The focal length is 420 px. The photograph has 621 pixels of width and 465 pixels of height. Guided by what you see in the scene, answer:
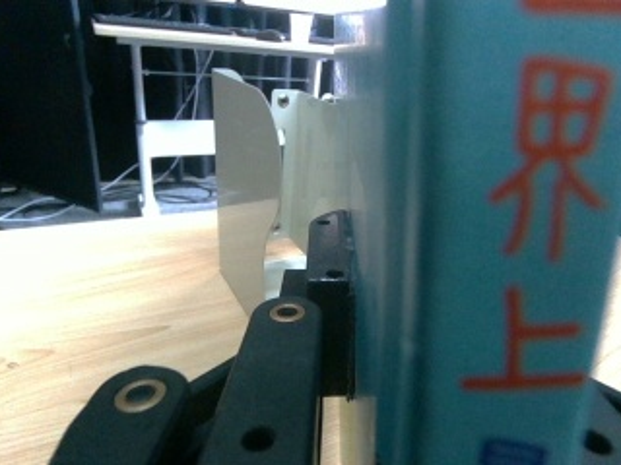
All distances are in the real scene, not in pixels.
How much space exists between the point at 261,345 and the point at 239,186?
0.732ft

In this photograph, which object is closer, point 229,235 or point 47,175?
point 229,235

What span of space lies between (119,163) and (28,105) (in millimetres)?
403

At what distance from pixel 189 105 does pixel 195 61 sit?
0.631 feet

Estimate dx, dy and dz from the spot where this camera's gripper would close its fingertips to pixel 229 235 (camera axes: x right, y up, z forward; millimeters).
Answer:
(-77, 5, 218)

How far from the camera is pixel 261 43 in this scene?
4.679 ft

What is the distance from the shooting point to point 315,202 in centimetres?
35.7

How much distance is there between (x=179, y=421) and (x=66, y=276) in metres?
0.343

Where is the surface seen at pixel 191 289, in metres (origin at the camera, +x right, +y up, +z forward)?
(-0.098, -0.047, 0.352)

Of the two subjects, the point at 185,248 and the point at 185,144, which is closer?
the point at 185,248

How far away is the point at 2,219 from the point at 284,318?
1.956 m

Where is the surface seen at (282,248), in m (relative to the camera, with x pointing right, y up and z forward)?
(-0.028, -0.017, 0.426)

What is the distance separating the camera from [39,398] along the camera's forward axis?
24.5 centimetres

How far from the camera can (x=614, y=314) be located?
1.223 ft

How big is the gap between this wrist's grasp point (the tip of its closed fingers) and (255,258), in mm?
179

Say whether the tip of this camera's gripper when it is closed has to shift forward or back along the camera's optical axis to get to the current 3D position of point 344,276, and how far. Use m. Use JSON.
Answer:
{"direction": "back", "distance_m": 0.020}

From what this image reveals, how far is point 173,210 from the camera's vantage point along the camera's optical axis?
1885 mm

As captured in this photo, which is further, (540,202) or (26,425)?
(26,425)

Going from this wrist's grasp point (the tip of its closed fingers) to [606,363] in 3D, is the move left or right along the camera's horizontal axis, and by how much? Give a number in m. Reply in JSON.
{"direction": "right", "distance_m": 0.212}

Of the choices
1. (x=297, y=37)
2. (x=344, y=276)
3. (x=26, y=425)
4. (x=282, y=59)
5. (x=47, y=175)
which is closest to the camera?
(x=344, y=276)

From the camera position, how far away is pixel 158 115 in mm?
1862

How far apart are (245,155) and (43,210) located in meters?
1.804

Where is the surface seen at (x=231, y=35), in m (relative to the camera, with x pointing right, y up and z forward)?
(-0.275, 0.692, 1.488)

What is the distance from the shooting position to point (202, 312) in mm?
326

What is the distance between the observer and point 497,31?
3.6cm

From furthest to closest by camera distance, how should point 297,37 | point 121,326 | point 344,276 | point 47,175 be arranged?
1. point 47,175
2. point 297,37
3. point 121,326
4. point 344,276

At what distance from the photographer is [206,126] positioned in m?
1.794
